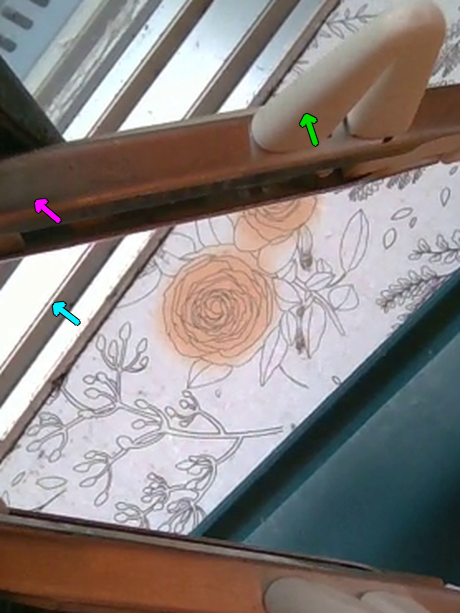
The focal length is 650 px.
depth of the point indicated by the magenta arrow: 7.6 centimetres
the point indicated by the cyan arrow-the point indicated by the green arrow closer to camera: the point indicated by the green arrow
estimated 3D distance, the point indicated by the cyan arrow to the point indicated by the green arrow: 17.5 centimetres
